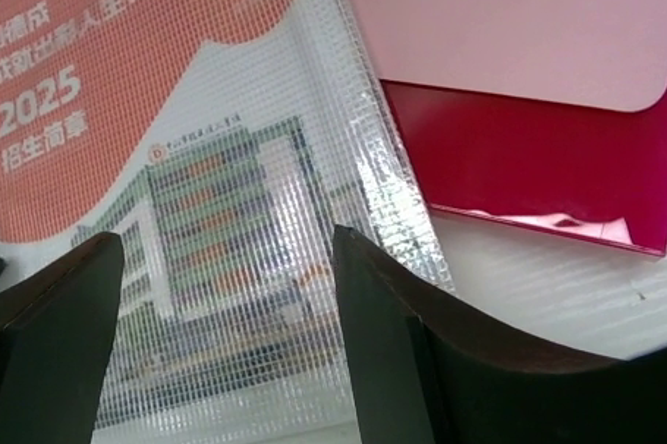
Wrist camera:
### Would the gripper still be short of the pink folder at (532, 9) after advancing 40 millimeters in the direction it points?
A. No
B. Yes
B

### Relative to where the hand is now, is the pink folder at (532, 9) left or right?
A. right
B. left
A

